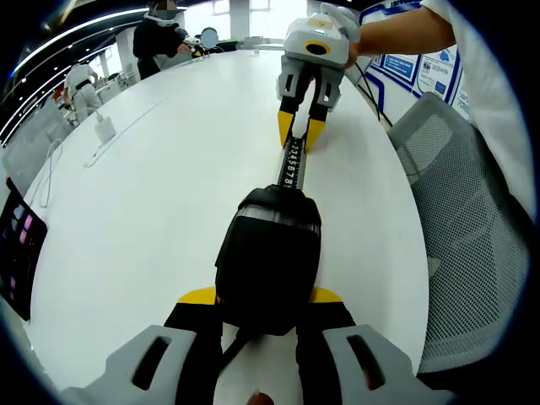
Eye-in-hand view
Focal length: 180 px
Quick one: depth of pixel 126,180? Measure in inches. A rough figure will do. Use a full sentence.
Relative to the camera, pixel 126,180 sits at a depth of 8 inches.

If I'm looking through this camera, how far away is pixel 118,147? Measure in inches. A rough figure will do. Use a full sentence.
From the viewpoint of this photo, pixel 118,147 is 10 inches away.

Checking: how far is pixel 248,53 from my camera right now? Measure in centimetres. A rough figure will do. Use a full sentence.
Looking through the camera, pixel 248,53 is about 100 centimetres away.

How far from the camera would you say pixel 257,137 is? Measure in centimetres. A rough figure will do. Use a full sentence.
The distance from the camera to pixel 257,137 is 26 centimetres.

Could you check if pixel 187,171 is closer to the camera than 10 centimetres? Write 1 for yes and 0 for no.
0

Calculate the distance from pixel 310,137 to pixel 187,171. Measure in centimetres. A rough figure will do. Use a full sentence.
The distance separating pixel 310,137 and pixel 187,171 is roughly 17 centimetres.

